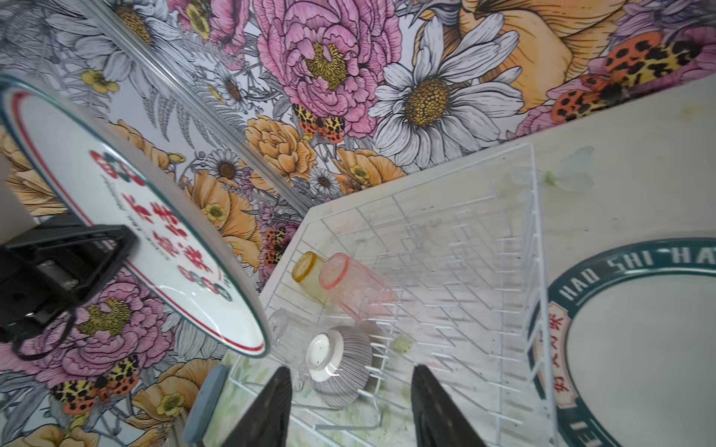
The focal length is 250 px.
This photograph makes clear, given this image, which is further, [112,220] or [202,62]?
[202,62]

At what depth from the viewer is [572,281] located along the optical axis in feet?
0.80

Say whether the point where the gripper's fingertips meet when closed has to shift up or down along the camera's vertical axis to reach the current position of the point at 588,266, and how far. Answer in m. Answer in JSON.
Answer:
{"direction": "up", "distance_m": 0.024}

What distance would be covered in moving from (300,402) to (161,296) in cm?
31.6

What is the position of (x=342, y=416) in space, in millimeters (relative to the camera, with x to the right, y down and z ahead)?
(-12, 252, 376)

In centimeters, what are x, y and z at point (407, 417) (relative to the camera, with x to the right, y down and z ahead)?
(7.2, 21.2, 31.5)

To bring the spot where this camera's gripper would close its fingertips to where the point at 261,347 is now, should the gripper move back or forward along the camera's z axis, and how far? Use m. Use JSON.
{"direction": "forward", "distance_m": 0.090}

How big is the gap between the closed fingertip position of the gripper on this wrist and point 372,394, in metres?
0.31

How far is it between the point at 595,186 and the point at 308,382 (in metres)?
0.52

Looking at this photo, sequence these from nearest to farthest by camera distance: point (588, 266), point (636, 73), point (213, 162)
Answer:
point (588, 266)
point (636, 73)
point (213, 162)

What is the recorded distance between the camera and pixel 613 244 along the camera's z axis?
27.5 centimetres

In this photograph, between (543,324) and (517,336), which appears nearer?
(543,324)

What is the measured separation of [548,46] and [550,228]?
0.847 feet

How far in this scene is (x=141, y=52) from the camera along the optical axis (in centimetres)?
72.1

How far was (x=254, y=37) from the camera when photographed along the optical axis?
1.844 feet

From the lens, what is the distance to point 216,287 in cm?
18.8

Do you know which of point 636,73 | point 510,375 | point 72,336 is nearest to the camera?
point 510,375

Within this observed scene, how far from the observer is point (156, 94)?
29.64 inches

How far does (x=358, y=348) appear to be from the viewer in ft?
1.19

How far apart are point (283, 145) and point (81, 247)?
2.193 ft

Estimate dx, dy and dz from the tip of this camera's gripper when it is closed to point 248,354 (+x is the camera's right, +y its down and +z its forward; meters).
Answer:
(-0.085, 0.042, 0.116)

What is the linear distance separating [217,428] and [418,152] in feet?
2.49

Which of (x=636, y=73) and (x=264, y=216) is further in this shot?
(x=264, y=216)

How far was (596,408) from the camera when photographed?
198 millimetres

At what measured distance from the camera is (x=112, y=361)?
63.8 centimetres

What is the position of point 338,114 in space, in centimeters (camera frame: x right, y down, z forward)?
(-3.2, -28.6, 62.7)

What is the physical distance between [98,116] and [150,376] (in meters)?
0.67
